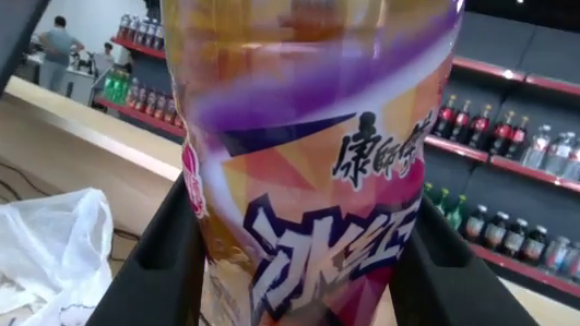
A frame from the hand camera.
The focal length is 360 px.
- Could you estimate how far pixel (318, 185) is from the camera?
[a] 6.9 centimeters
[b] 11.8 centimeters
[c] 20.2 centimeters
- [a]
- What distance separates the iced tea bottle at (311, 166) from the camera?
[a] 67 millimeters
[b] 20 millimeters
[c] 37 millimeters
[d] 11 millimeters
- [a]
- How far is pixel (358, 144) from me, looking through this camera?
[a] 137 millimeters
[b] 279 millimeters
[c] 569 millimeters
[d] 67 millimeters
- [d]
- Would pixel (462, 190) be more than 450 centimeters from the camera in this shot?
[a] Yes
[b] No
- [b]
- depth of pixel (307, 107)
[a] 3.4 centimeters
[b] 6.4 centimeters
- [b]
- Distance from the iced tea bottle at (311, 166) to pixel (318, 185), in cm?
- 0.5 centimeters
